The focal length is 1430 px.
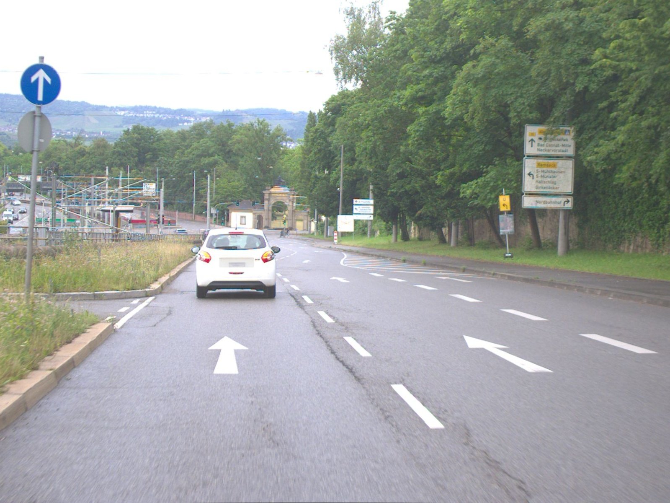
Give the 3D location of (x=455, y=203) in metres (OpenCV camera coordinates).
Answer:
(6.41, -2.56, 76.13)

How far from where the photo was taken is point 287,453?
9.51 metres

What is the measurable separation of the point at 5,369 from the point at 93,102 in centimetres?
854

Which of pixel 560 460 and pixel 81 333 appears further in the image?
pixel 81 333

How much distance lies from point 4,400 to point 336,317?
12711mm

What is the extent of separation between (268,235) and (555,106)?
38415 millimetres

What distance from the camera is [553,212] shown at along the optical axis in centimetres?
7092

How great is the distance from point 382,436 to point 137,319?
40.7 feet

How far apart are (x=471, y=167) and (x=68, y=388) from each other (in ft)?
189

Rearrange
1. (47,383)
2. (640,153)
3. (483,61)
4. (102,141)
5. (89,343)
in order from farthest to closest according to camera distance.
(483,61)
(640,153)
(102,141)
(89,343)
(47,383)

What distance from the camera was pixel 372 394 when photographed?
42.8 ft

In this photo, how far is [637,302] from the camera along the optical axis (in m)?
28.2

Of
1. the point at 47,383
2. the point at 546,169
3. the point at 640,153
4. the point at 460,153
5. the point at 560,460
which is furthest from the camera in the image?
the point at 460,153

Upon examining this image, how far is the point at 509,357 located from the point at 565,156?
138 ft

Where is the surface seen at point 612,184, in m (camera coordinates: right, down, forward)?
(11.37, -2.75, 59.10)

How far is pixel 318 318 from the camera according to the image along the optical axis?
2307 cm

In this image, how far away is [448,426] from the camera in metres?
10.9

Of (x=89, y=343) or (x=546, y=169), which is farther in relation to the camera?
(x=546, y=169)

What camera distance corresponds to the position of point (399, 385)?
1355cm

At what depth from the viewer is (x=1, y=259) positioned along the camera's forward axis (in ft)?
92.4

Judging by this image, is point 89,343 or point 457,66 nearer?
point 89,343

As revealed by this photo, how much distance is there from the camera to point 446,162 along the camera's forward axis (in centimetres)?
7635

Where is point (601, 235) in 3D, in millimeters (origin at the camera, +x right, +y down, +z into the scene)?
(11518, -699, 62205)
